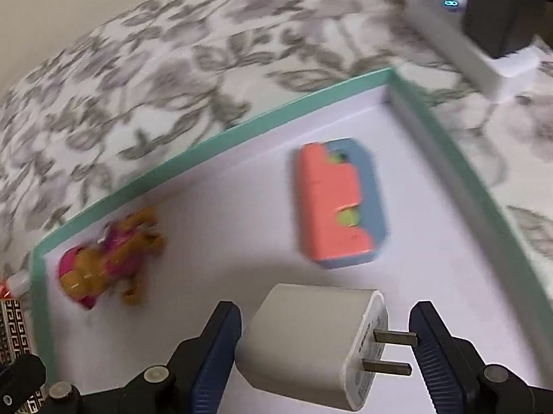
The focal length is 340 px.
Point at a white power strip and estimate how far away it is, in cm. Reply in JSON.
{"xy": [436, 10], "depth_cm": 21.7}
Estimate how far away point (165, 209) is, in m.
0.212
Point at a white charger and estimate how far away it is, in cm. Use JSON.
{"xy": [312, 343], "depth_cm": 9.5}
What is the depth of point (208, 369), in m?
0.079
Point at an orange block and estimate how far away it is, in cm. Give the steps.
Location: (328, 186)
Edges: (300, 205), (361, 194)
Size in pixels = √((361 - 300)² + (205 - 194)²) = 62 px
Actual size ≈ 3.3 cm
Depth = focal length · actual size / size in pixels = 340 · 3.3 / 62 = 18.1 cm
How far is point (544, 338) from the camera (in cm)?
13.8
